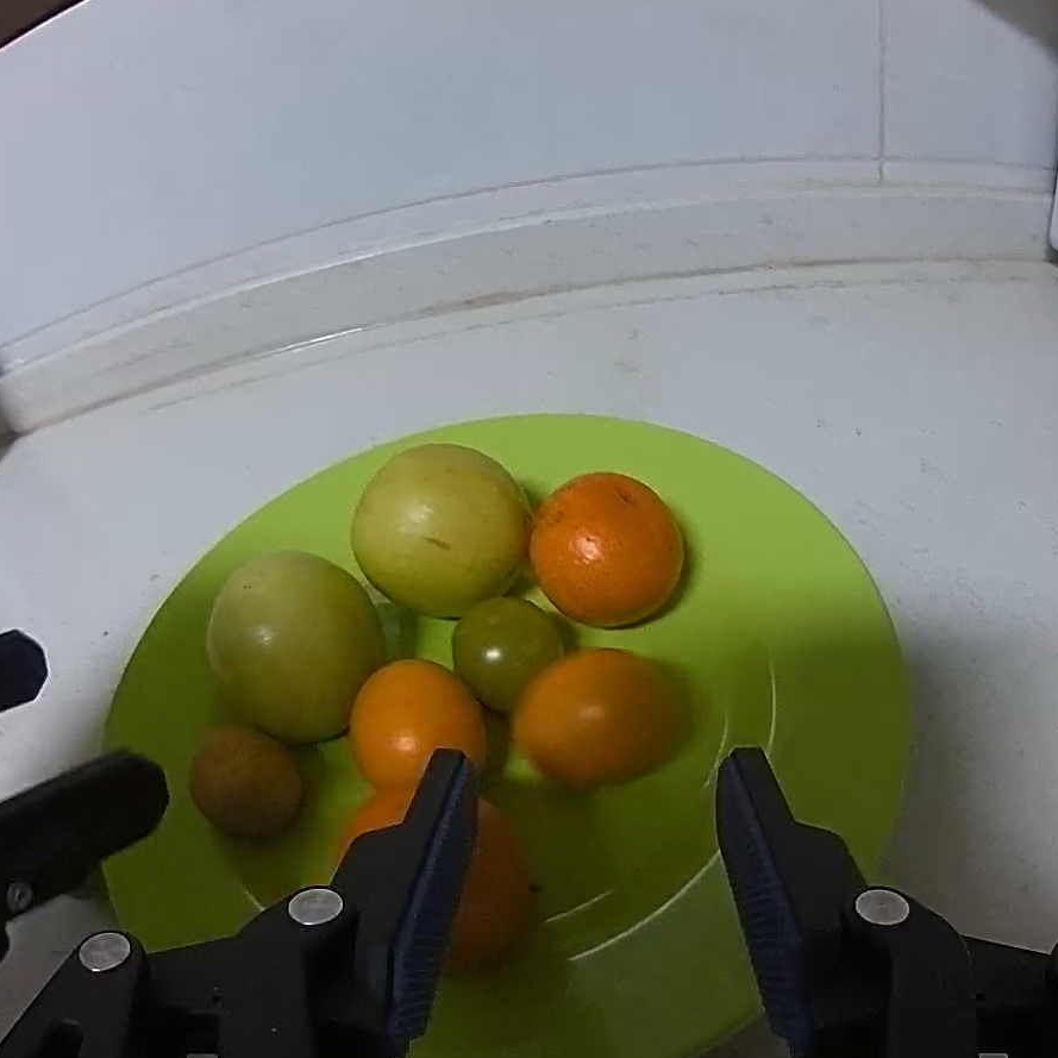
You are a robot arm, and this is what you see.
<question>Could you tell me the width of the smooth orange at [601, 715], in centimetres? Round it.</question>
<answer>4</answer>
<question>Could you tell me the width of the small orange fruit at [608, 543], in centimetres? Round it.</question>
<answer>4</answer>
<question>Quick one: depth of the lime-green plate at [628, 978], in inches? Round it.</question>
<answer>5</answer>
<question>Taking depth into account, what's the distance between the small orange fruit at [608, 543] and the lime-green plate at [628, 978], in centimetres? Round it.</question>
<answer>10</answer>
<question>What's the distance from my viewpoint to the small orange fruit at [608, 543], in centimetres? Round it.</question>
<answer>18</answer>
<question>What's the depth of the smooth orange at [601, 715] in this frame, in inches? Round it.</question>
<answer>6</answer>
